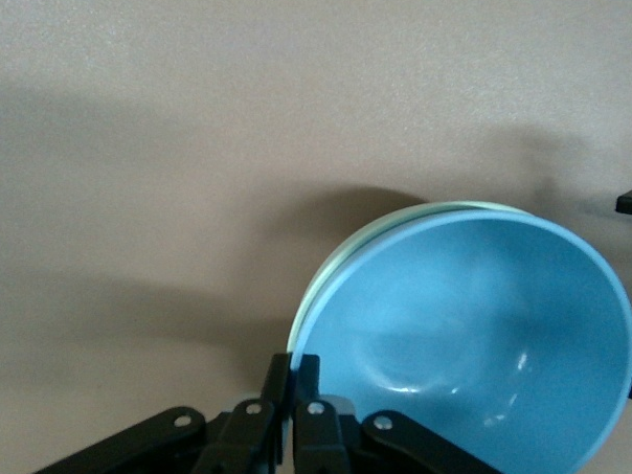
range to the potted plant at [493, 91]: No potted plant in this image
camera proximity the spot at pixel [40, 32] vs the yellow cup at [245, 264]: Not in frame
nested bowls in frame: Y
